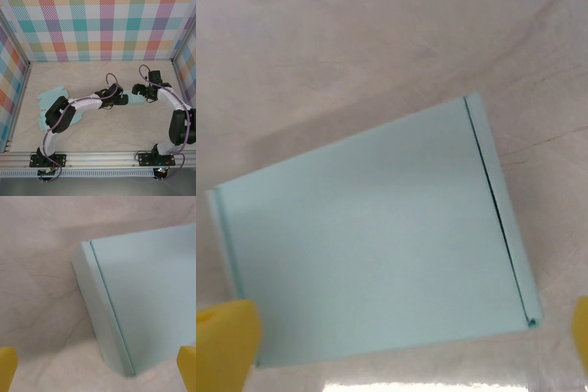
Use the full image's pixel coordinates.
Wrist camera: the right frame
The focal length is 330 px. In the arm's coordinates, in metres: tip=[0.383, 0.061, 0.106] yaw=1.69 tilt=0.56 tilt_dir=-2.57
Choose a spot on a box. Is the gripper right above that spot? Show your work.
Box: pixel (371, 240)
Spot straight below the gripper: (446, 275)
Error right in the image ≈ -0.035 m
Error up in the image ≈ 0.014 m
Image right, in the arm's axes = (cos(yaw), sin(yaw)) = (cos(1.69), sin(1.69)) = (-0.119, 0.993)
Image up, in the arm's axes = (-sin(yaw), cos(yaw)) = (-0.993, -0.119)
Move = error right × image right + error up × image up = -0.035 × (-0.119, 0.993) + 0.014 × (-0.993, -0.119) = (-0.010, -0.036) m
Target = tip + move = (0.383, 0.061) + (-0.010, -0.036) = (0.373, 0.025) m
Length of the move = √((-0.010)² + (-0.036)²) = 0.037 m
Lined up (within 0.02 m)? 0.037 ≥ 0.02, so no
